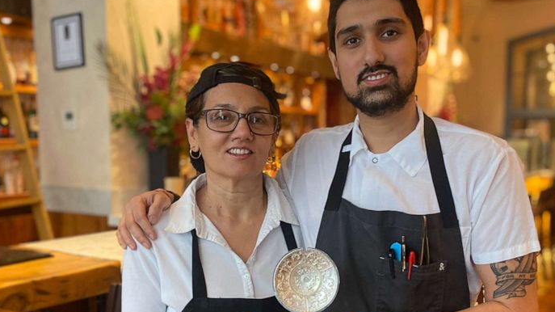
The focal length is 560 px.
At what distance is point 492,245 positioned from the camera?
50.3 inches

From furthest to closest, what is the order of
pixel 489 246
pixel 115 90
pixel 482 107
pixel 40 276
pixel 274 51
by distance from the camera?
1. pixel 482 107
2. pixel 274 51
3. pixel 115 90
4. pixel 40 276
5. pixel 489 246

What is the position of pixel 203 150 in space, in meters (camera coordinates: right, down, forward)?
(-0.18, -0.01, 1.38)

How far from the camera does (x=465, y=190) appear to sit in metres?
1.32

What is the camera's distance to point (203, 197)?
1440mm

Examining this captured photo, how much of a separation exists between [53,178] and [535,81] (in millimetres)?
8731

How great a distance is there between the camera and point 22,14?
460 centimetres

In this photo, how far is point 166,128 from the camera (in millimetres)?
3655

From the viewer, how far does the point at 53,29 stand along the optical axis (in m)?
4.09

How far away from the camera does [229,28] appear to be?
5455mm

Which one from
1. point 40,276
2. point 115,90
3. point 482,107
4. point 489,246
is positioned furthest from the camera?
point 482,107

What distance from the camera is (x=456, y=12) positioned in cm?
622

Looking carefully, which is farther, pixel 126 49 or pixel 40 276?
pixel 126 49

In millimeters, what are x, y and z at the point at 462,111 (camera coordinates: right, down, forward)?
(3459, -838, 10384)

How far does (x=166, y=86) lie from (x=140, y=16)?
608mm

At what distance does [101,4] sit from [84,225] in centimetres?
153

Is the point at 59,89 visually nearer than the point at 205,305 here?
No

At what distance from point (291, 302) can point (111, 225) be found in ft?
8.39

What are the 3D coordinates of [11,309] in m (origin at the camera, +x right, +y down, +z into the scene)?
(-0.92, 0.53, 2.00)

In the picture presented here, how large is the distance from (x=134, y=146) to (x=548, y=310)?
3.84 metres

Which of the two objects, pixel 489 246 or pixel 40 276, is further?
pixel 40 276

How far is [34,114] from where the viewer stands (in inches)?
202

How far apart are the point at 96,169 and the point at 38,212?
489mm
